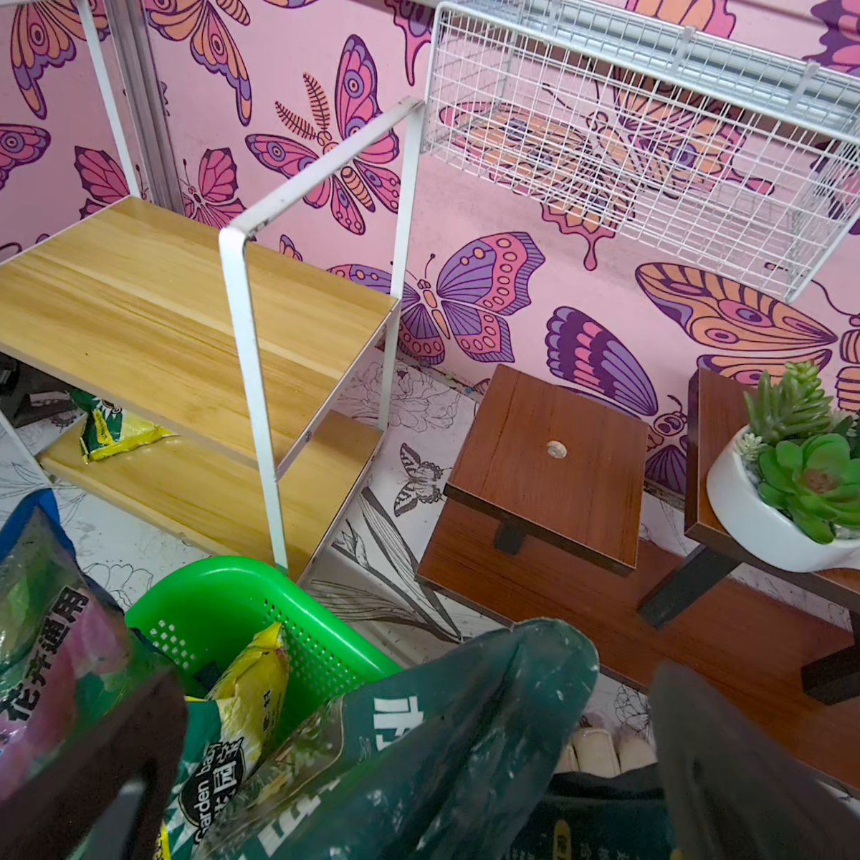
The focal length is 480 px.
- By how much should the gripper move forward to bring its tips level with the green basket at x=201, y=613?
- 21.3 cm
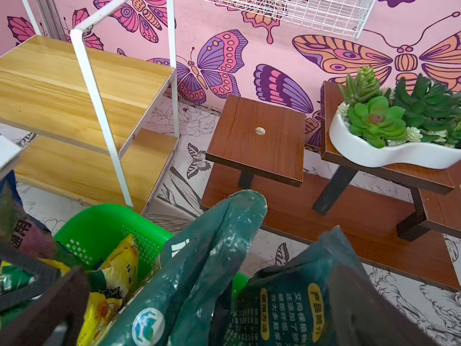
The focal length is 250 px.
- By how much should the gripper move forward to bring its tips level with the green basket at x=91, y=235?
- 22.3 cm
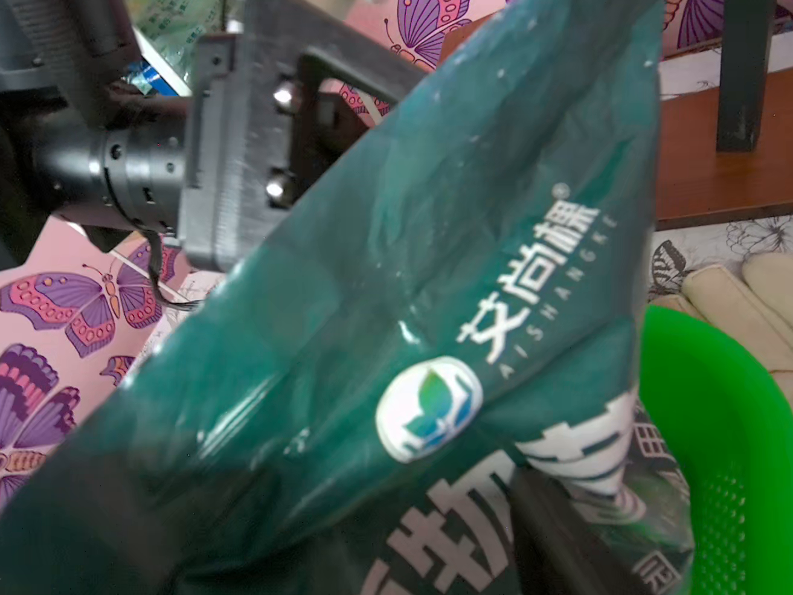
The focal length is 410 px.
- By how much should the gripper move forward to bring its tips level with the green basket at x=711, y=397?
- 10.6 cm
